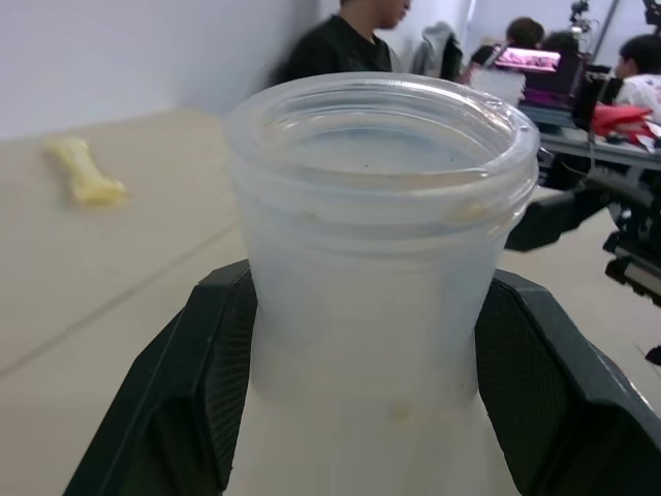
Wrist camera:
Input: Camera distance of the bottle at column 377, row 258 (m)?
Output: approx. 0.062 meters
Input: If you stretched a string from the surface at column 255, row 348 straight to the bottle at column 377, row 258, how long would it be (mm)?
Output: approx. 35 millimeters
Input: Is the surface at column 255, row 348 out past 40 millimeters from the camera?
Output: yes
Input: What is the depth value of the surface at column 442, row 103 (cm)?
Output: approx. 8.2 centimeters
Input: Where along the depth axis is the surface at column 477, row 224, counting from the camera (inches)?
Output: approx. 2.4 inches
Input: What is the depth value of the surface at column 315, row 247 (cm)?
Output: approx. 6.2 centimeters
